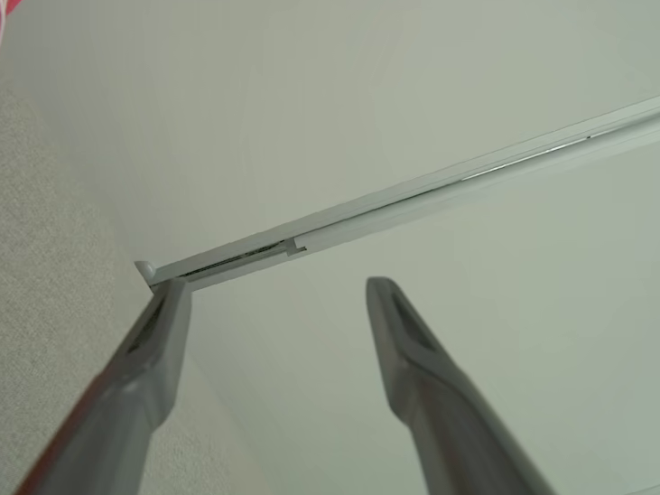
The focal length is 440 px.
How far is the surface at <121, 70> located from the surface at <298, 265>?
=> 408 mm
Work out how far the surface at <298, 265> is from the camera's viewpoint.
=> 780 mm
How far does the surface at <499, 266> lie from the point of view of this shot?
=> 843 mm
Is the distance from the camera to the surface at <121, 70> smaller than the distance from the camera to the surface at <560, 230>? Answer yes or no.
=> Yes
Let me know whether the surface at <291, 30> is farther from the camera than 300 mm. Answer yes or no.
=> Yes
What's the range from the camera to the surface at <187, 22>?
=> 585 mm
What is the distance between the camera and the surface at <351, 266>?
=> 798 mm
